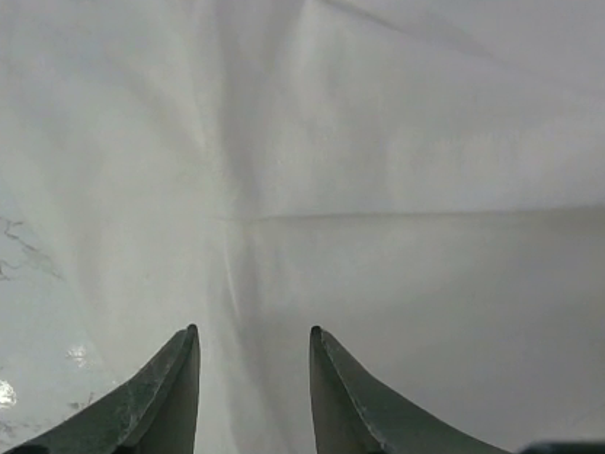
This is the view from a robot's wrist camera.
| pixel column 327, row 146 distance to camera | 0.18 metres. |
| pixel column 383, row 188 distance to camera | 0.18 metres. |
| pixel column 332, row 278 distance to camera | 0.19 metres. |
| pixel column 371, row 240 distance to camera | 0.19 metres. |
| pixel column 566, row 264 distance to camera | 0.18 metres. |
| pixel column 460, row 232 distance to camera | 0.19 metres. |
